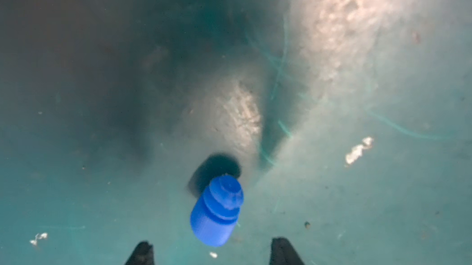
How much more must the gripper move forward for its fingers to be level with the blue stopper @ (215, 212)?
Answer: 0.9 centimetres.
